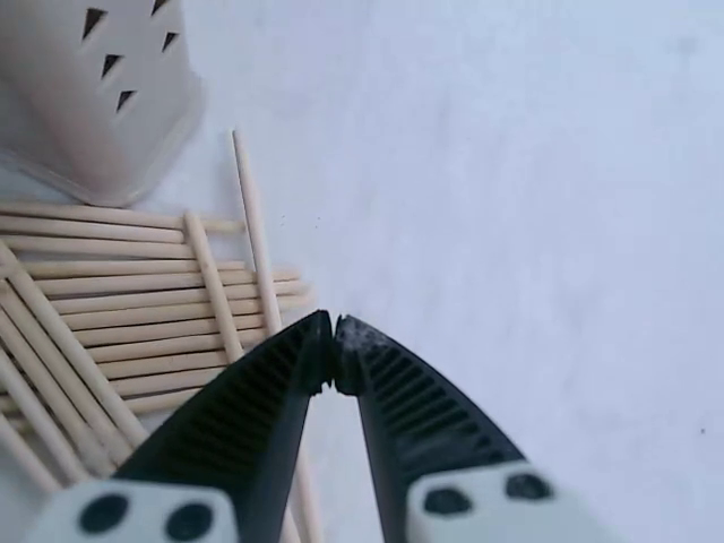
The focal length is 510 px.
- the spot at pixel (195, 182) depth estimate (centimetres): 21
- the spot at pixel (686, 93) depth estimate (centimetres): 29
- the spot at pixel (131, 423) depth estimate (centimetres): 17
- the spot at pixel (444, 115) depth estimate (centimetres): 25
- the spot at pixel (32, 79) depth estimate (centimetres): 13
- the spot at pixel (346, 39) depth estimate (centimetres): 26
